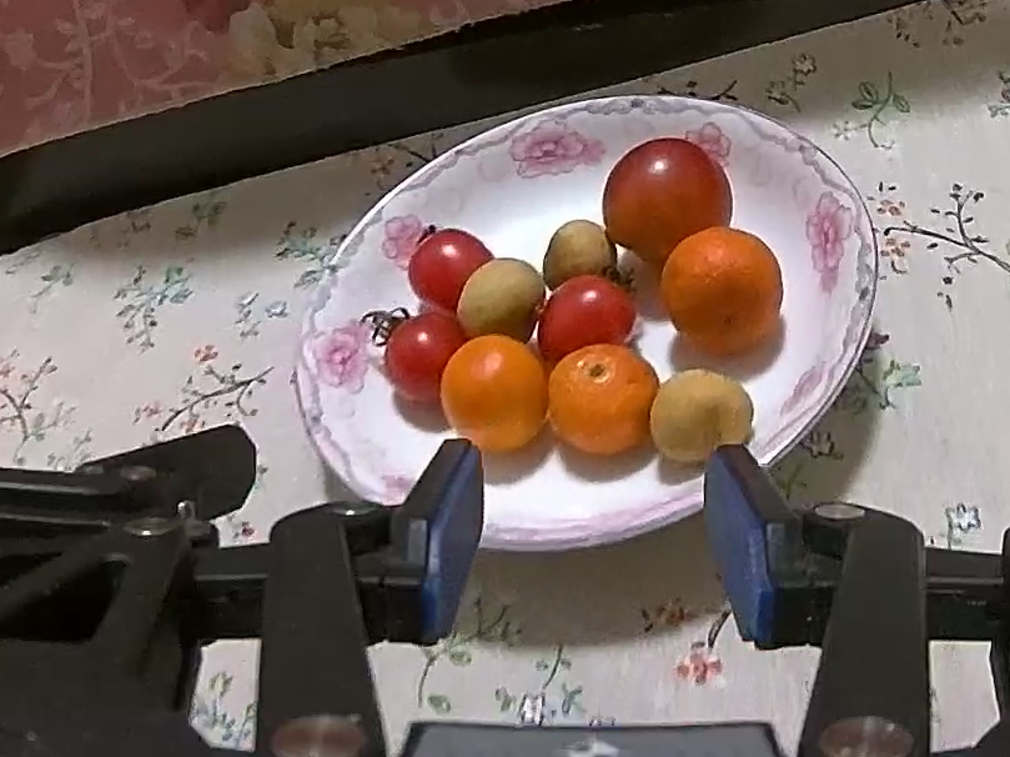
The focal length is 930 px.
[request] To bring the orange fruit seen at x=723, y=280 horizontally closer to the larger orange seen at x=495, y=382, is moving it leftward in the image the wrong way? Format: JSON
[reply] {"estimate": "no"}
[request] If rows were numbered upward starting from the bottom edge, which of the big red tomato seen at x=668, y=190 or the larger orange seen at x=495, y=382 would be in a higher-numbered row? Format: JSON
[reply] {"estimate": "the big red tomato"}
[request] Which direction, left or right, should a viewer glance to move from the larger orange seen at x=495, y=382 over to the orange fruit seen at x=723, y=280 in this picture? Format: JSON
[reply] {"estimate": "right"}
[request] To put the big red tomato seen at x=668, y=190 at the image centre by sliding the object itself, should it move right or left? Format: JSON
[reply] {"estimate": "left"}
